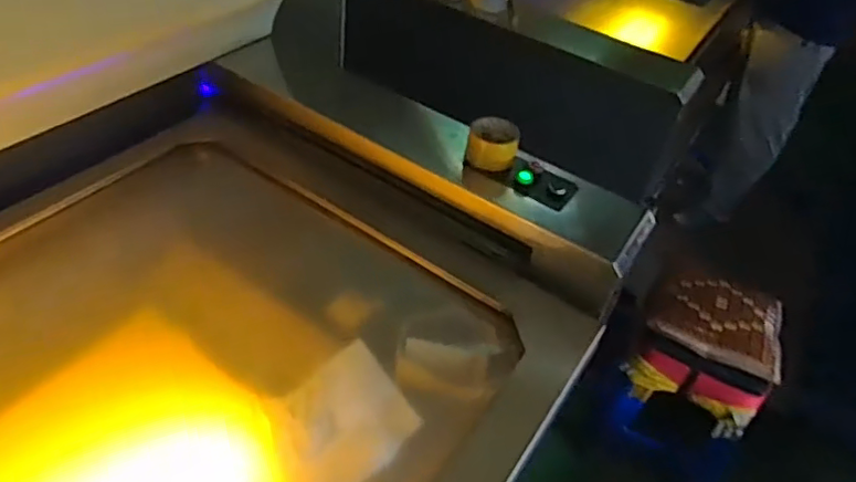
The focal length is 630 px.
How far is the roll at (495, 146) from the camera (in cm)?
108.5
